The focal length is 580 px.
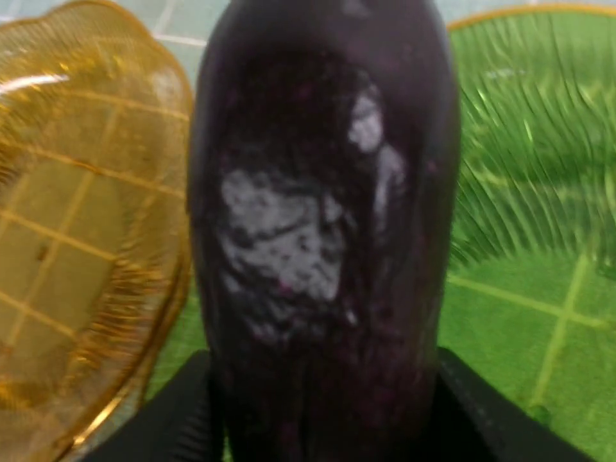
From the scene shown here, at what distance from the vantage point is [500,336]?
0.623ft

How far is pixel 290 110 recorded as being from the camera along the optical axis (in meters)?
0.077

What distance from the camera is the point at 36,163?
319 millimetres

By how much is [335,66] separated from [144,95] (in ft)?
0.711

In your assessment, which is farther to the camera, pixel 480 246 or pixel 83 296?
pixel 83 296

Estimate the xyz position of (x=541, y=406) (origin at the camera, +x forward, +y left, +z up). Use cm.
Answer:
(17.8, -7.1, -5.4)

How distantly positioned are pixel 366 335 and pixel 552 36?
0.136m

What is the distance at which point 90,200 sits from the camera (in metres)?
0.286

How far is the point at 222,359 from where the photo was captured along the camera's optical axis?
0.089 metres

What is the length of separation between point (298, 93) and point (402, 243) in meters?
0.025

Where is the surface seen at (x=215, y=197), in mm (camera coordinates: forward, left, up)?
(81, 13, 5)

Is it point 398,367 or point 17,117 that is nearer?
point 398,367

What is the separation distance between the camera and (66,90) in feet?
1.007

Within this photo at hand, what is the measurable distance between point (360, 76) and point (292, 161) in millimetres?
14

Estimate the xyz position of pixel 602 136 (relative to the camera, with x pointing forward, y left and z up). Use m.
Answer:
(0.186, -0.093, 0.030)

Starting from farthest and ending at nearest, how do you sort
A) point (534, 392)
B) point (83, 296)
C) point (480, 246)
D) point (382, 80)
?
point (83, 296), point (480, 246), point (534, 392), point (382, 80)

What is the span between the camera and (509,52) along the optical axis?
0.183 m

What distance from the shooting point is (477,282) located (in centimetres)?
19.9

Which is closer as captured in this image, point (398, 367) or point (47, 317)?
point (398, 367)

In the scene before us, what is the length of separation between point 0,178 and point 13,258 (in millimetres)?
56

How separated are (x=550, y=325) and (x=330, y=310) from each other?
12.9 centimetres

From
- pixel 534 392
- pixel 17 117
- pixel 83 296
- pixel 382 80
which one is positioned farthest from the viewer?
pixel 17 117

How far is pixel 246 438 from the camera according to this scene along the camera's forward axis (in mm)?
89
